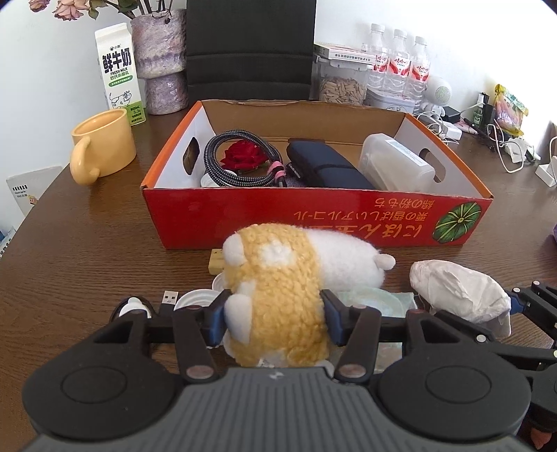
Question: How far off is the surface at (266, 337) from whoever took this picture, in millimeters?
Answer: approximately 111 mm

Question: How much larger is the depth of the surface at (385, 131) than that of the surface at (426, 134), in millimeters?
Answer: approximately 71 mm

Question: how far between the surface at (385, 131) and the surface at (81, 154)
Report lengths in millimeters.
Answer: approximately 450 mm

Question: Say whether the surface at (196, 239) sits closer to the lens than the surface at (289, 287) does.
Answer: no

